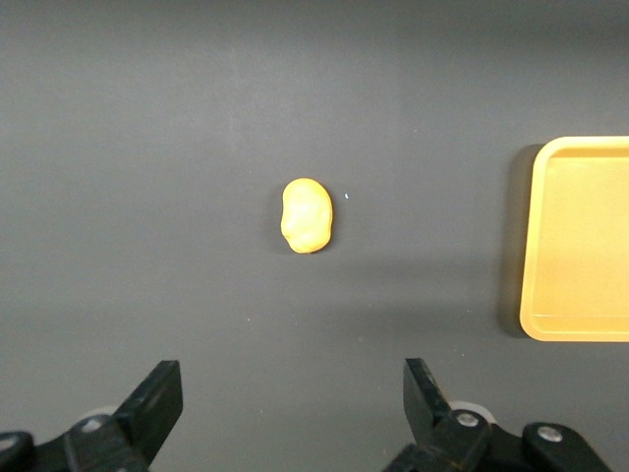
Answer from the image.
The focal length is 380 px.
- Which is farther out, the spot at <438, 29> or the spot at <252, 342>? Reply in plain English.
- The spot at <252, 342> is deeper.
- Looking at this photo, what's the depth of the spot at <465, 363>? Round it. Reply in plain English.
- I'd estimate 0.54m.
- Depth check: is the spot at <253, 448> in front of the spot at <500, 152> from the camera's point of view?
- No.
- From where this photo was taken, how far away is the spot at <251, 258>? Round it. Reply in plain English.
- I'd estimate 0.52m.
- Could you estimate how far the spot at <17, 115> is from the camera? Round it. Reply in plain English.
- The camera is 0.50m from the spot at <17, 115>.
